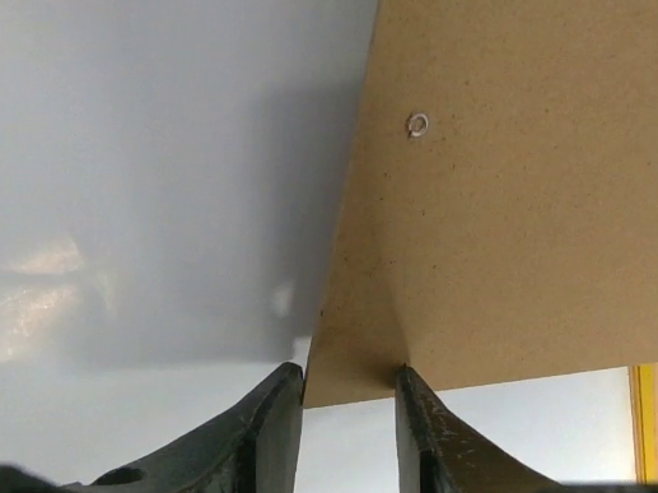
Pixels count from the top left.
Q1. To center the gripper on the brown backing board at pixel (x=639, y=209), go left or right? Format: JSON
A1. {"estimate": "right"}

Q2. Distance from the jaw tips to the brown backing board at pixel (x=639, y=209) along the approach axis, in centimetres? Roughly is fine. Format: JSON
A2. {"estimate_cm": 5}

